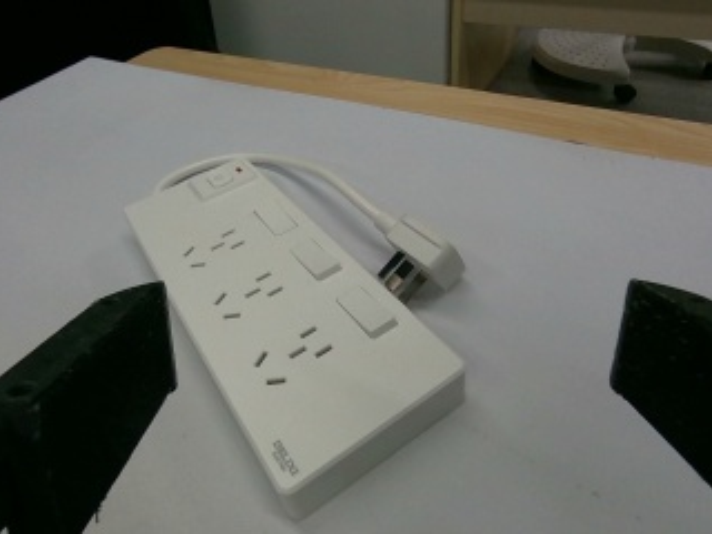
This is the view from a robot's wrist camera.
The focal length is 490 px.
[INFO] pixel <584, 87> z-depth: 1.658 metres
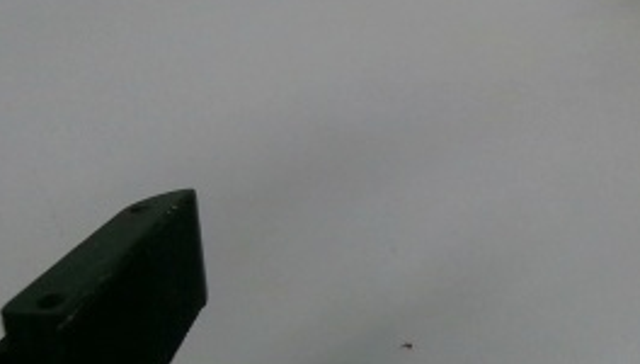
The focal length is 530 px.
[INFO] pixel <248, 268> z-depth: 0.165 metres
